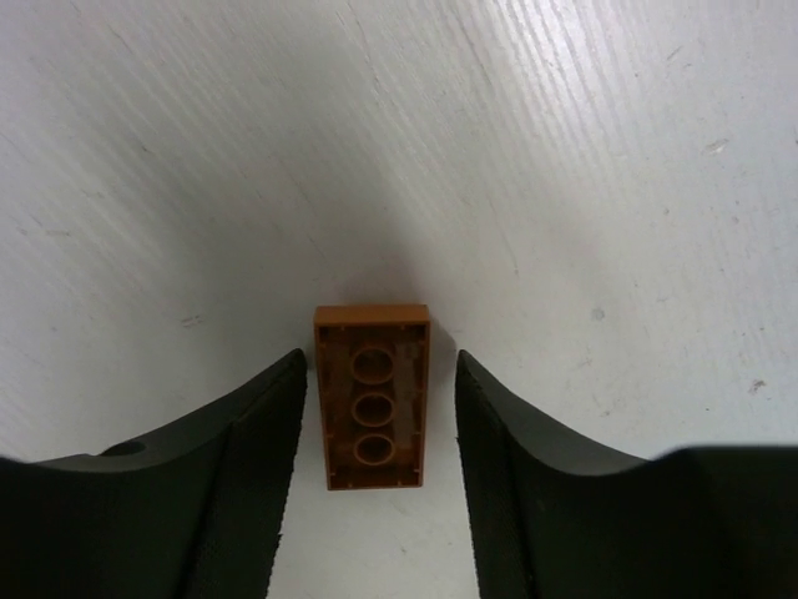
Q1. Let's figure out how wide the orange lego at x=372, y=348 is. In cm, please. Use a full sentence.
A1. The orange lego at x=372, y=348 is approximately 3.1 cm in width.

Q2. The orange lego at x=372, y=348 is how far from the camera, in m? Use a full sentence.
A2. Seen from the camera, the orange lego at x=372, y=348 lies at a depth of 0.136 m.

